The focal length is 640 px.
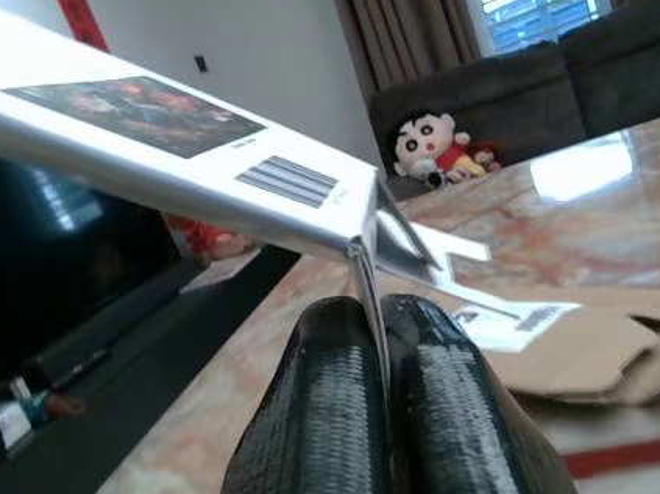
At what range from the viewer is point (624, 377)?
1.152 feet

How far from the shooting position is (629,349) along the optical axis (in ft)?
1.21

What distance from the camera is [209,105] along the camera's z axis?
0.13 meters

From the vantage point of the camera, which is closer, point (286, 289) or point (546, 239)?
point (546, 239)

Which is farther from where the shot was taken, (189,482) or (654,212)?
(654,212)

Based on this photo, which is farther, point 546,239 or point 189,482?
point 546,239

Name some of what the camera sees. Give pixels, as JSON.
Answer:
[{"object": "box", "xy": [102, 106]}]

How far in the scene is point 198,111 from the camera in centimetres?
12.1

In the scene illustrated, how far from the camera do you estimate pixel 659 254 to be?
0.52 metres

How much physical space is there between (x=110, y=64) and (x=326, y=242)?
0.202 feet

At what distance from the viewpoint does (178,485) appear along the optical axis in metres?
0.44

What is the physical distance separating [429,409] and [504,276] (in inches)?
21.60

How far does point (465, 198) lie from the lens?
0.97 metres

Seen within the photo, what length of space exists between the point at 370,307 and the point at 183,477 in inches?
16.27

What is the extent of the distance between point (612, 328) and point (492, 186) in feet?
1.98

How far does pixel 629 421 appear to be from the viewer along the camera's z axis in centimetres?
32.6

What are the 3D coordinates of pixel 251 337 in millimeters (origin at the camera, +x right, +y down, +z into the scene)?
(-88, 101, 713)

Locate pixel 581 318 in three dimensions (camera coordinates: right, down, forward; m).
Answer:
(0.168, 0.048, 0.430)
